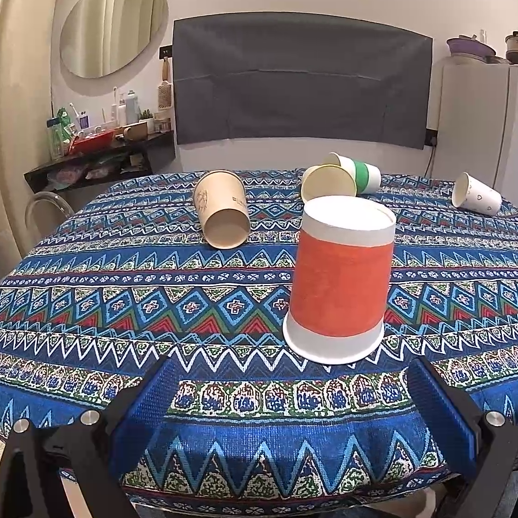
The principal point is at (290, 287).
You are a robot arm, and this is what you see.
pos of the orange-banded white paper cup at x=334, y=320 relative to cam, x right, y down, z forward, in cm 2.6, 2.4, 16.3
